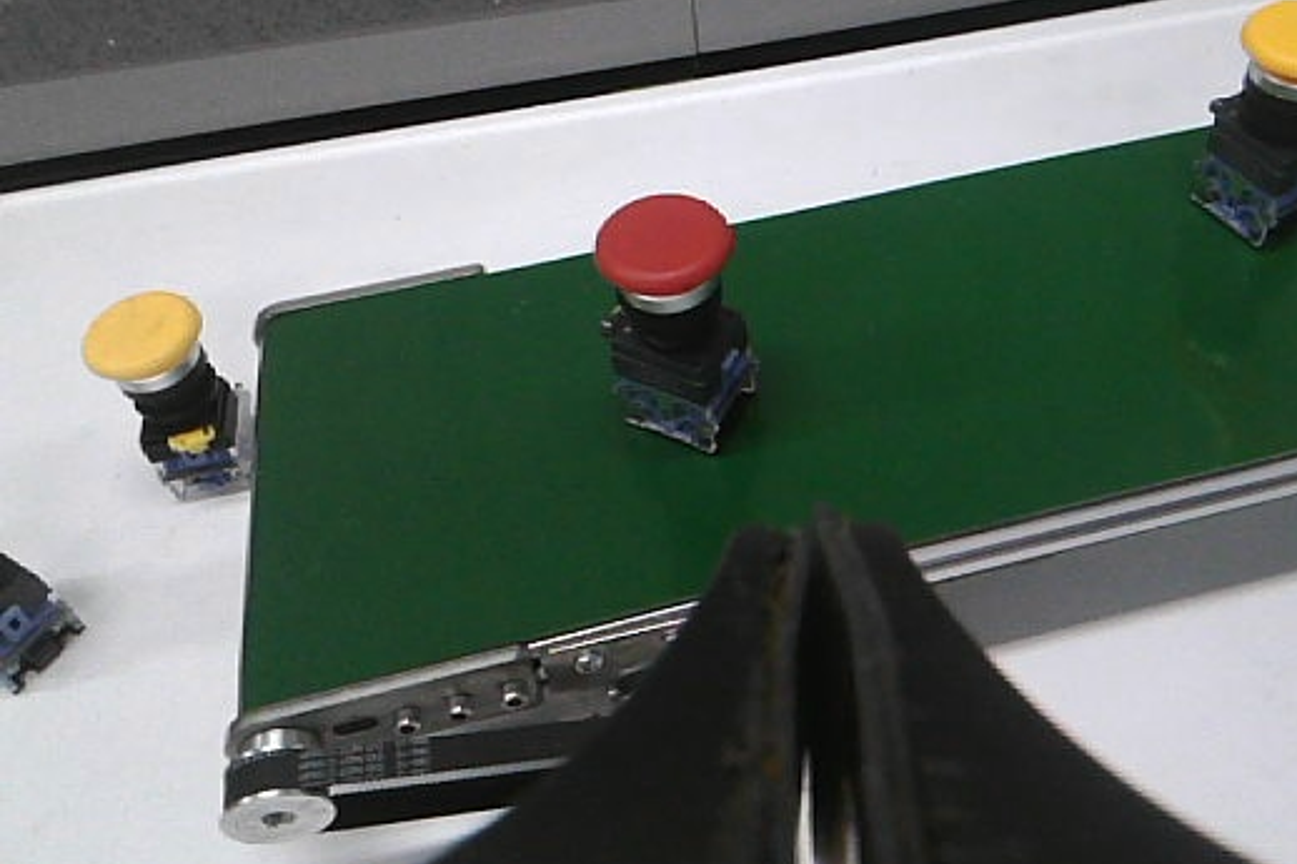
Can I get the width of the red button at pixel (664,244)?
0.036 metres
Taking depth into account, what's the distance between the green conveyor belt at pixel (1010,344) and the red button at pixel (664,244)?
0.132 metres
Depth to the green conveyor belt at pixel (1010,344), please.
0.404 metres
